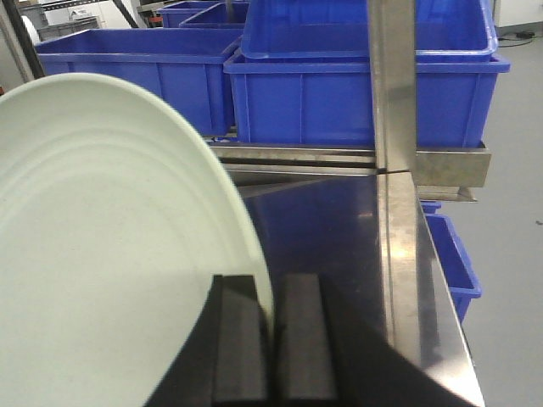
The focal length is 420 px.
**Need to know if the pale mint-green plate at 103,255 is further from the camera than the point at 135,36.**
No

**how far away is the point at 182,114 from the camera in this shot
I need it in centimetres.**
88.7 centimetres

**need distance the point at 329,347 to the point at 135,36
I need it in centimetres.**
123.6 centimetres

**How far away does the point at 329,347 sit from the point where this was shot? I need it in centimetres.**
8.5 centimetres

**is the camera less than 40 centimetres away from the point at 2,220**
Yes

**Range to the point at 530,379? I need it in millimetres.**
1145 millimetres

